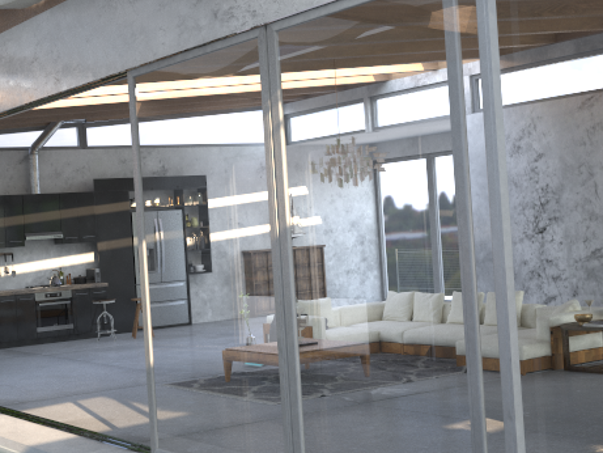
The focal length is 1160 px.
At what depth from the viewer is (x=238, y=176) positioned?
7.06 metres

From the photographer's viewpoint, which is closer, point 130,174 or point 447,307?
point 447,307

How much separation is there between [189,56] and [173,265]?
1.41 metres

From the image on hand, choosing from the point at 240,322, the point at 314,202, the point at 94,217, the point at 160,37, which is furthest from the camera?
the point at 94,217

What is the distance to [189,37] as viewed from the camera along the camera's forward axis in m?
7.45

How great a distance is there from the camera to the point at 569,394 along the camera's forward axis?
199 inches

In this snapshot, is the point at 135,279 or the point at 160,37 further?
the point at 135,279

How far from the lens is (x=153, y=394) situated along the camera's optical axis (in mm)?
8177

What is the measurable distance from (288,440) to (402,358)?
1.22 meters

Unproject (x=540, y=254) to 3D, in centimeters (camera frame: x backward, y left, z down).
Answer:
(-514, -106, 12)

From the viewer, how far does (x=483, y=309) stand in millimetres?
5344

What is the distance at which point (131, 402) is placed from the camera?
10.9 meters

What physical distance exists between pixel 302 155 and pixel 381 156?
2.32 feet

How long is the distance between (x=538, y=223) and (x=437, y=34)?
1.04 meters

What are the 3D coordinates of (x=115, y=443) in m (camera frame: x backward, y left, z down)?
(-8.76, 1.40, 1.63)

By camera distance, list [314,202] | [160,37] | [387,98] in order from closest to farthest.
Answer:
[387,98] → [314,202] → [160,37]

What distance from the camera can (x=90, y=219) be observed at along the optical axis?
18.4 m

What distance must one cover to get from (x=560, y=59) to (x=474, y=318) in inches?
49.4

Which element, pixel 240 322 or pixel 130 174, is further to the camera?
pixel 130 174

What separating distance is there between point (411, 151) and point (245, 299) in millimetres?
1825

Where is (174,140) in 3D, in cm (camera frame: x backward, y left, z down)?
(-771, 85, -57)

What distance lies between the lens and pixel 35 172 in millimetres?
18058

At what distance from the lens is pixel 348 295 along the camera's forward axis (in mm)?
6199
